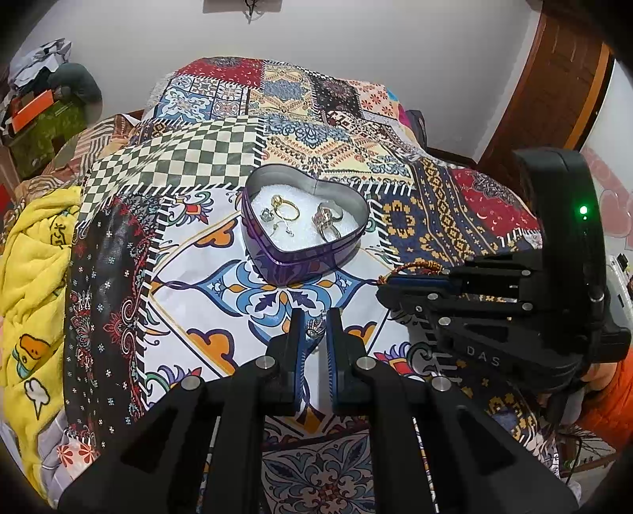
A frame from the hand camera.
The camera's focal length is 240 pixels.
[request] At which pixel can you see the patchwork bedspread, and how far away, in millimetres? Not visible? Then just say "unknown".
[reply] (190,166), 205 millimeters
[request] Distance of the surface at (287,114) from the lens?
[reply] roughly 492 millimeters
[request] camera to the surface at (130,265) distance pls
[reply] roughly 149 millimeters
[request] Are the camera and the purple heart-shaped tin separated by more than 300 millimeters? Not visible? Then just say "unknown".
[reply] no
